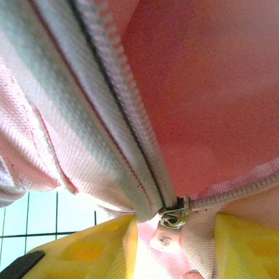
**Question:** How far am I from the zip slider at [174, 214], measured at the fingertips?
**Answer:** 0.006 m

